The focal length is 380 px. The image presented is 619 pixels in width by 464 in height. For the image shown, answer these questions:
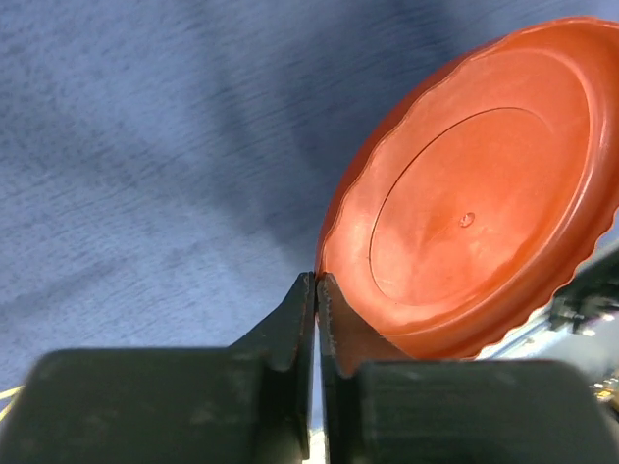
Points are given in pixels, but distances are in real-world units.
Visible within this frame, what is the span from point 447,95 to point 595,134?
0.097 meters

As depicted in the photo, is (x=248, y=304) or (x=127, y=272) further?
(x=248, y=304)

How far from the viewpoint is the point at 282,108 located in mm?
161

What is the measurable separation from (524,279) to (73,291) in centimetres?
22.8

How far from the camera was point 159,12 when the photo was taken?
0.126 m

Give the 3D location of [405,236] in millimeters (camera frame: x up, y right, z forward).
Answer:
(-2, 43, 171)

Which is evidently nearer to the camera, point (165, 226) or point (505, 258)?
point (165, 226)

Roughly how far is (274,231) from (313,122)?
57 millimetres

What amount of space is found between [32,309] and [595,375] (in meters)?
0.766

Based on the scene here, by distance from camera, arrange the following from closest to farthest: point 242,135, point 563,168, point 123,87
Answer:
1. point 123,87
2. point 242,135
3. point 563,168

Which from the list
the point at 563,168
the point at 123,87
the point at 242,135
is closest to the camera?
the point at 123,87

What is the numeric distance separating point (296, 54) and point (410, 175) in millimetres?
66

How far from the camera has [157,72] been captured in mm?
135

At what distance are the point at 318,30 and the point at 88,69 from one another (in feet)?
0.276

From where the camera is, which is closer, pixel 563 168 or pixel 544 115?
pixel 544 115

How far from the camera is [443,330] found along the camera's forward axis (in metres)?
0.211

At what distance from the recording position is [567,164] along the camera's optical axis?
0.187 meters

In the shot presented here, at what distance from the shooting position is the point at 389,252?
0.170 m

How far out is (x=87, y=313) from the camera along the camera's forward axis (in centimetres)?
17.3

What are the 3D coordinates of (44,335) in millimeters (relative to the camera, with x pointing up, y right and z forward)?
(-46, -117, 169)

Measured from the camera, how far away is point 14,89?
12.1 cm

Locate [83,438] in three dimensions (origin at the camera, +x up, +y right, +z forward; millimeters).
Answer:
(-16, -18, 30)

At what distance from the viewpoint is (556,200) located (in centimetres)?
19.8
